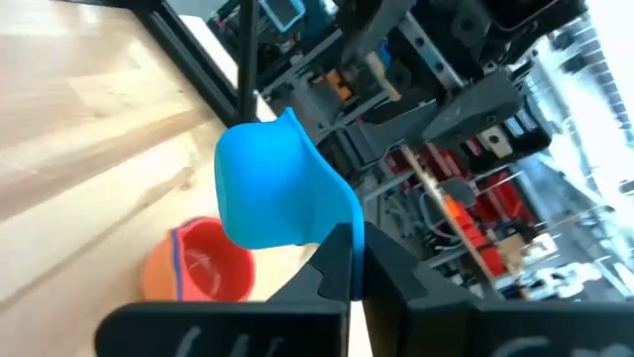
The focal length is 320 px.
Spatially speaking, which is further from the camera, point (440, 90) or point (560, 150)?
point (560, 150)

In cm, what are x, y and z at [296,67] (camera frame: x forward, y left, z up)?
(260.2, 17.6, 91.8)

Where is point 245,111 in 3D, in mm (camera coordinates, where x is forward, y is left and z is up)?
(466, 107, 101)

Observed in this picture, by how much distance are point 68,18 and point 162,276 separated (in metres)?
0.310

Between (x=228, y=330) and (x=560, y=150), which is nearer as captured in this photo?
(x=228, y=330)

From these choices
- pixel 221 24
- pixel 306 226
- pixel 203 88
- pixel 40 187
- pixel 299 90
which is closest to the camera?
pixel 306 226

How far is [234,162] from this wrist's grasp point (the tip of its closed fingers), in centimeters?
5.4

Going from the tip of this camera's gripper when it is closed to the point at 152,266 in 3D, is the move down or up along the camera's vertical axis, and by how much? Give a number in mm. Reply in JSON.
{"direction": "down", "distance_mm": 48}

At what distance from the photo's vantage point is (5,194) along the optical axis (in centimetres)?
21.3

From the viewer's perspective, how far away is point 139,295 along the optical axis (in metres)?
0.249

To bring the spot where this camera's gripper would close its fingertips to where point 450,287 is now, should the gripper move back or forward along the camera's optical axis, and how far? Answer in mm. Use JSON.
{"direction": "back", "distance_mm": 46}

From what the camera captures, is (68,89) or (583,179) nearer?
(68,89)

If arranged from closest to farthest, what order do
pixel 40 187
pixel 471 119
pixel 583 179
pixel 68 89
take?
pixel 471 119, pixel 40 187, pixel 68 89, pixel 583 179

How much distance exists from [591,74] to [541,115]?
4.345 meters

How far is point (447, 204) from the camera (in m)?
3.124

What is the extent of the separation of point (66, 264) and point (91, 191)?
0.213 feet

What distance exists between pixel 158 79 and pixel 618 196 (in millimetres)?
4996

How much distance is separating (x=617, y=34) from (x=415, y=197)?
2381 millimetres

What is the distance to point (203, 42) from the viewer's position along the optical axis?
55.5 cm

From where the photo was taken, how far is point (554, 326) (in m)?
0.035

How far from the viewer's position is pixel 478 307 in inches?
1.39

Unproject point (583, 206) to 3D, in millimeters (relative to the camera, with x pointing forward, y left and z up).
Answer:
(3896, -3270, -320)

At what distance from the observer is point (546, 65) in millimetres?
3597

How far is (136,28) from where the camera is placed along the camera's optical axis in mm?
431

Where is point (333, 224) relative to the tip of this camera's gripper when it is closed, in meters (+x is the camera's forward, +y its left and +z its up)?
(0.003, 0.005, 0.003)

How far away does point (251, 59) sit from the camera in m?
0.433

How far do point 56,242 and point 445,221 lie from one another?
3.664 meters
